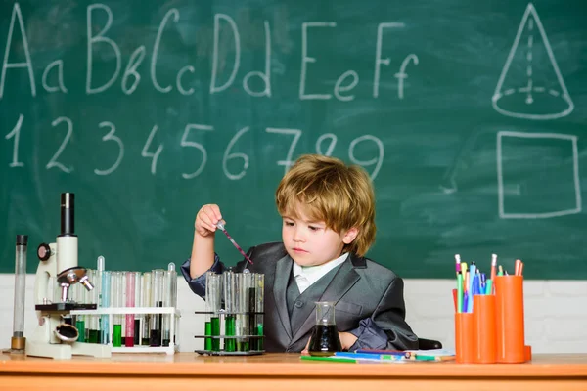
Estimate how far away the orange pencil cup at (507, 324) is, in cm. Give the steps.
Endpoints: (508, 274), (511, 363)
Actual size ≈ 14.9 cm
Size in pixels = √((511 − 508)² + (363 − 274)²) = 89 px
Focal length ≈ 1290 px
Distance from the camera = focal length × actual size ÷ size in pixels = 1290 × 14.9 ÷ 89 = 216.0 cm
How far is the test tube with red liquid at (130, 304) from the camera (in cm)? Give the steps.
Endpoints: (131, 272), (129, 346)
Actual size ≈ 14.1 cm
Size in pixels = √((131 − 129)² + (346 − 272)²) = 74 px
Distance from the camera = focal length × actual size ÷ size in pixels = 1290 × 14.1 ÷ 74 = 245.8 cm
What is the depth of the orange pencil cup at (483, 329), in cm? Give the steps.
Endpoints: (484, 295), (486, 363)
Actual size ≈ 11.5 cm
Size in pixels = √((486 − 484)² + (363 − 295)²) = 68 px
Distance from the camera = focal length × actual size ÷ size in pixels = 1290 × 11.5 ÷ 68 = 218.2 cm
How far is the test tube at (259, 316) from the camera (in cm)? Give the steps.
Endpoints: (259, 273), (259, 350)
Actual size ≈ 14.2 cm
Size in pixels = 350 − 273 = 77 px
Distance from the camera = focal length × actual size ÷ size in pixels = 1290 × 14.2 ÷ 77 = 237.9 cm
